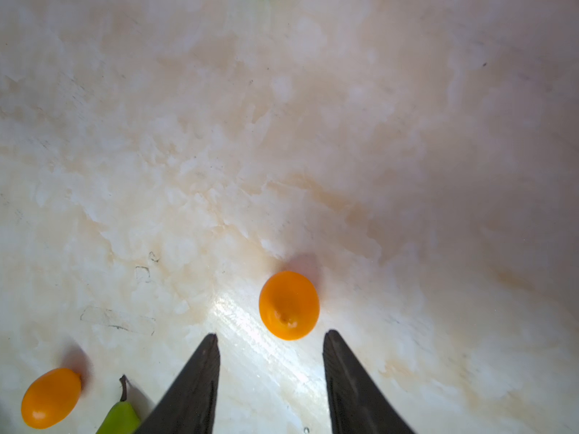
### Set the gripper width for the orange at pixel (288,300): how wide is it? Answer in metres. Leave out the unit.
0.031

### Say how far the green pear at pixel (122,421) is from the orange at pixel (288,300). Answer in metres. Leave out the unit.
0.148

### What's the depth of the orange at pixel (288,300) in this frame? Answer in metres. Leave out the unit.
0.122

